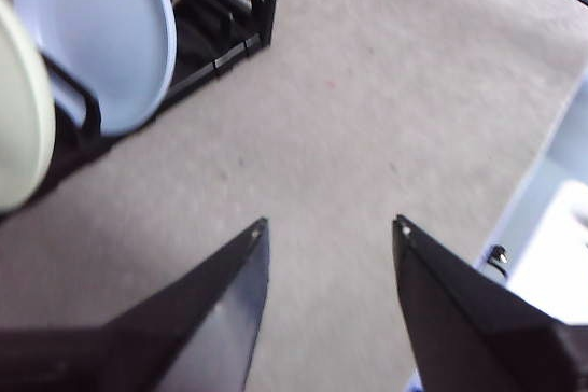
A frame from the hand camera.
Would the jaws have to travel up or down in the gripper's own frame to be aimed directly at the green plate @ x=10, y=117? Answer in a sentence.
In the tool frame, pointing straight at the green plate @ x=10, y=117 requires the gripper to move down.

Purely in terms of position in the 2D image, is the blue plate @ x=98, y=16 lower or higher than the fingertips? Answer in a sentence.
In the 2D image, the blue plate @ x=98, y=16 appears higher than the fingertips.

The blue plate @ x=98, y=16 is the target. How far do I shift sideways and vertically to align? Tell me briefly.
Roughly 22 cm to the left and 1 cm up.

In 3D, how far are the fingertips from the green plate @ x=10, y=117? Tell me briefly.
Roughly 37 cm.

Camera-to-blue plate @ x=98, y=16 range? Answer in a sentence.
That's 46 cm.

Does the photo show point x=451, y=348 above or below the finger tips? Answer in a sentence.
Point x=451, y=348 appears below the finger tips in the photo.

